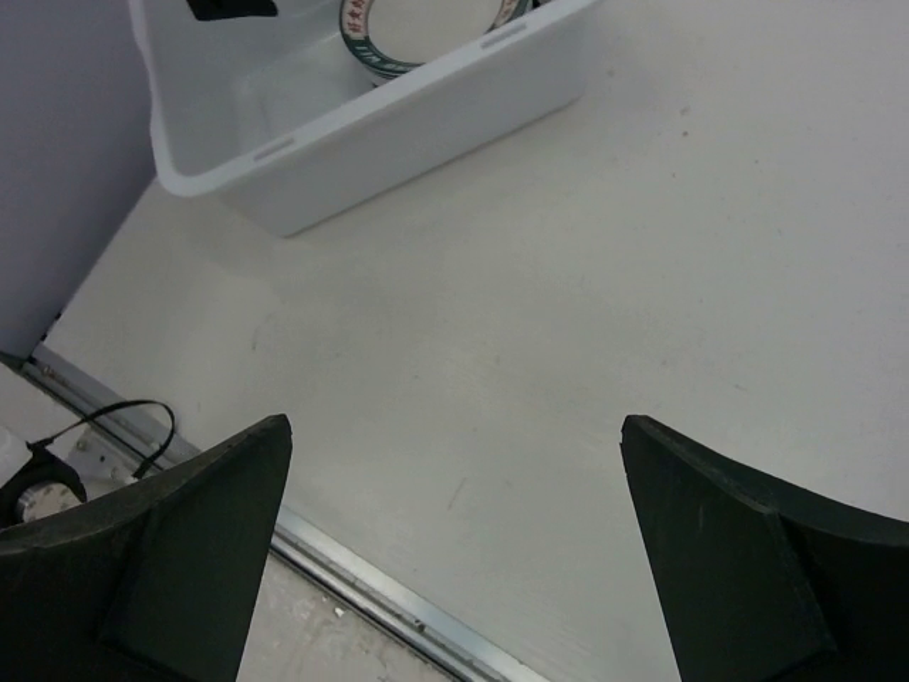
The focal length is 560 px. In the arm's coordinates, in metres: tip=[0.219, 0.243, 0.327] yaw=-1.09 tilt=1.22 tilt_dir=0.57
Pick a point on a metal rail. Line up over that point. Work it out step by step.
Metal rail: pixel (368, 570)
Where the gripper would land: (560, 516)
Gap right in the picture ≈ -0.165 m
Gap up in the picture ≈ -0.040 m
Picture right, in the arm's axes = (cos(yaw), sin(yaw)) = (cos(-1.09), sin(-1.09)) = (0.462, -0.887)
Picture up, in the arm's axes = (-sin(yaw), cos(yaw)) = (0.887, 0.462)
Move = gap right × picture right + gap up × picture up = -0.165 × (0.462, -0.887) + (-0.040) × (0.887, 0.462) = (-0.112, 0.128) m
New position = tip + move = (0.219, 0.243) + (-0.112, 0.128) = (0.107, 0.371) m
Length of the move = √((-0.112)² + 0.128²) = 0.170 m
Lined up to begin with (within 0.02 m)? 0.170 ≥ 0.02, so no
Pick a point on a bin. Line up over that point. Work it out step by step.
Bin: pixel (412, 120)
Where the gripper would land: (560, 516)
Gap right in the picture ≈ -0.093 m
Gap up in the picture ≈ 0.325 m
Picture right, in the arm's axes = (cos(yaw), sin(yaw)) = (cos(-1.09), sin(-1.09)) = (0.462, -0.887)
Picture up, in the arm's axes = (-sin(yaw), cos(yaw)) = (0.887, 0.462)
Move = gap right × picture right + gap up × picture up = -0.093 × (0.462, -0.887) + 0.325 × (0.887, 0.462) = (0.245, 0.233) m
New position = tip + move = (0.219, 0.243) + (0.245, 0.233) = (0.464, 0.476) m
Length of the move = √(0.245² + 0.233²) = 0.338 m
Lined up to begin with (within 0.02 m)? 0.338 ≥ 0.02, so no
